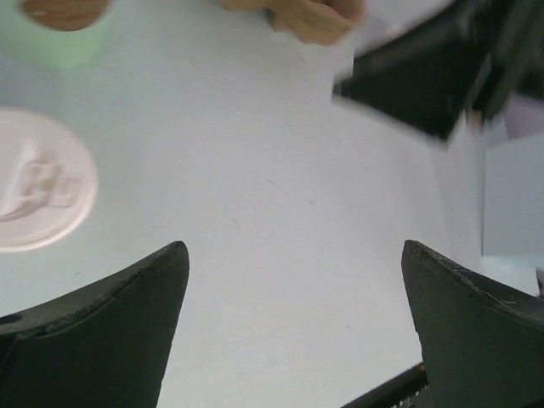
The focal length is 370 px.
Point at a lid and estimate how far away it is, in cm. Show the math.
Location: (14, 163)
Edges: (17, 109), (17, 251)
Size in the image = 251 - 109 = 142 px
Physical size: about 8.6 cm
Distance = focal length * physical size / size in the image = 370 * 8.6 / 142 = 22.4 cm
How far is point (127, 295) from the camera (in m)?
0.095
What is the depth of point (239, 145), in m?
0.409
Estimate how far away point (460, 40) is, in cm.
19.4
